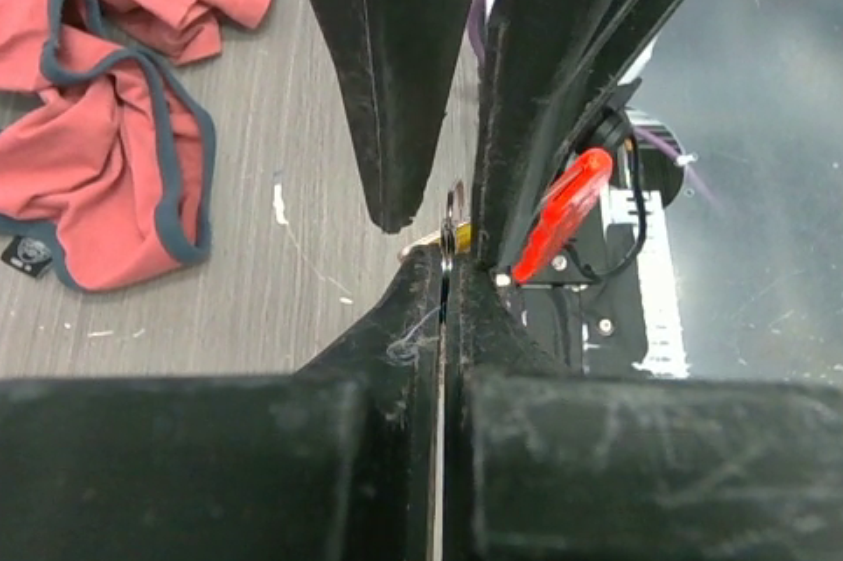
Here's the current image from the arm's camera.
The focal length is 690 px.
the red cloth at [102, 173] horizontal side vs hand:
left
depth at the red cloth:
49.9 cm
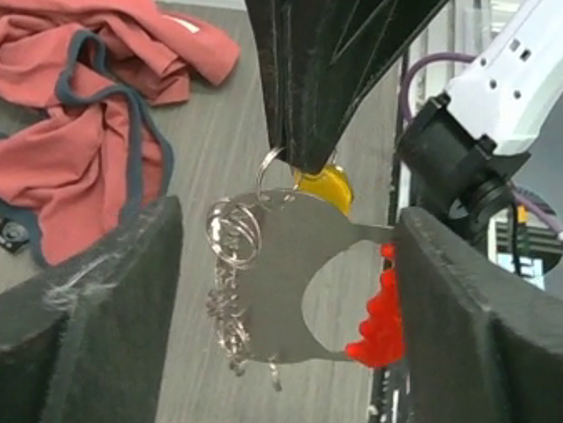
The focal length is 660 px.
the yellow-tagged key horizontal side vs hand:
right
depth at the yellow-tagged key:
21.2 cm
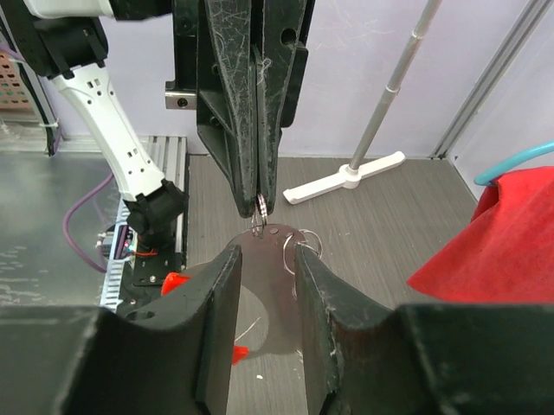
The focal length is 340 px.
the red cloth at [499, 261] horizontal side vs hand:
right
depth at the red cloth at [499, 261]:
41.8 cm
